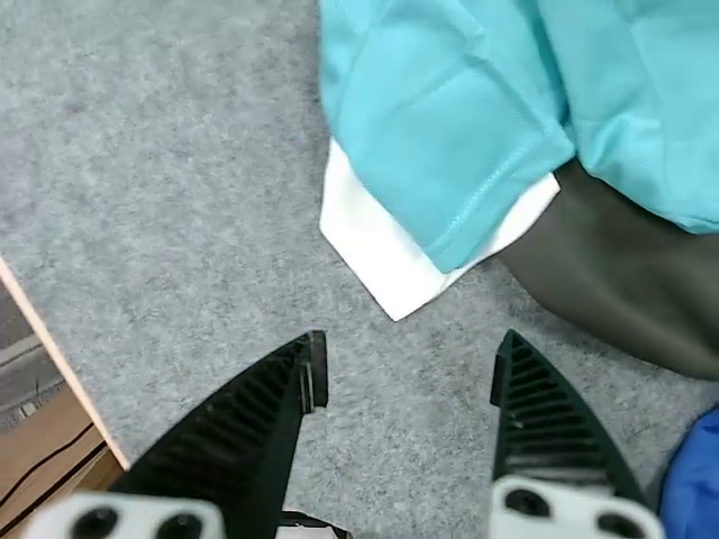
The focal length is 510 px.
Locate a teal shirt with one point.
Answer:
[472, 101]

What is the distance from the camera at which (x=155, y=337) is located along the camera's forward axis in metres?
0.265

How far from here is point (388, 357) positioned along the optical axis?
26.5cm

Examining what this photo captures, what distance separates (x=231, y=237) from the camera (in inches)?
10.03

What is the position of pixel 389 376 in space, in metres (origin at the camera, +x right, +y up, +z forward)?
(0.022, -0.060, 0.269)

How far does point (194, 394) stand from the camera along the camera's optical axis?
0.273 meters

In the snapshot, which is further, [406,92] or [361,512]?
[361,512]

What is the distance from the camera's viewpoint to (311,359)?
0.122 m

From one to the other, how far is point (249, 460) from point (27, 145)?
23.2cm

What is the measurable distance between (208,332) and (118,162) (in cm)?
9.5

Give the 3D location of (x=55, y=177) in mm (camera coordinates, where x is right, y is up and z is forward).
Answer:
(-144, 42, 253)

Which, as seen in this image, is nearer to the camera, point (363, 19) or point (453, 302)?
point (363, 19)

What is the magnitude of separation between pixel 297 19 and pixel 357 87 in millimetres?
56

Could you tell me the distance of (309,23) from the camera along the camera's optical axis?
0.778 ft

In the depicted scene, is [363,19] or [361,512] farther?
[361,512]

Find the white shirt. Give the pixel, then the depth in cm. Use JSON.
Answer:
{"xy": [376, 253], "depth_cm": 25.5}

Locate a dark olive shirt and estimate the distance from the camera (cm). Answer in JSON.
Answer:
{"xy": [629, 282], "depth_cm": 25.1}

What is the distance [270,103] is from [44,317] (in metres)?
0.161

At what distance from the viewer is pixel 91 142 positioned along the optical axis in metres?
0.248

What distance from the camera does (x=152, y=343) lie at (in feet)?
0.870
